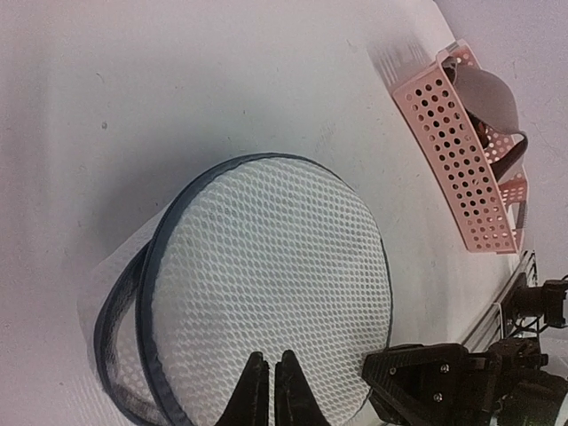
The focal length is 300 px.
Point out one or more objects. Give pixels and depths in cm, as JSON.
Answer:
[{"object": "beige bra", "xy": [488, 93], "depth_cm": 32.6}, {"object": "pink perforated basket", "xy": [453, 151], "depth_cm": 32.9}]

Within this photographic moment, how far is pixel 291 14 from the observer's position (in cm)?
28.9

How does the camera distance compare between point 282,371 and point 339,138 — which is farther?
point 339,138

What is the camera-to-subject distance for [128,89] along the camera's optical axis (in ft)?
0.617

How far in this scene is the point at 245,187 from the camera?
14.7 centimetres

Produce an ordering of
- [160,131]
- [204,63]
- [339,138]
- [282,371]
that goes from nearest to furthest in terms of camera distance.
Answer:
[282,371] < [160,131] < [204,63] < [339,138]

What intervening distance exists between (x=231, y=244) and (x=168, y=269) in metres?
0.033

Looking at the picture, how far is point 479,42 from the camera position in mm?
572

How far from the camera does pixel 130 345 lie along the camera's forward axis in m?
0.162

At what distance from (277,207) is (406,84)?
277 mm

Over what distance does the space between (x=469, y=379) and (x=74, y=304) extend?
10.26 inches

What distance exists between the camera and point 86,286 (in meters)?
0.155

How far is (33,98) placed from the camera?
0.493 ft

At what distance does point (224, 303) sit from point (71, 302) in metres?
0.102

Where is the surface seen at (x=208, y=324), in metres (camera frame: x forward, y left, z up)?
(0.124, 0.030, -0.051)

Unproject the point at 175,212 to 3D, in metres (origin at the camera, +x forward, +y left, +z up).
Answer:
(0.126, 0.044, -0.002)

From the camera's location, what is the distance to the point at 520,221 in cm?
36.8

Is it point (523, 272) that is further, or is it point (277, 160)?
point (523, 272)
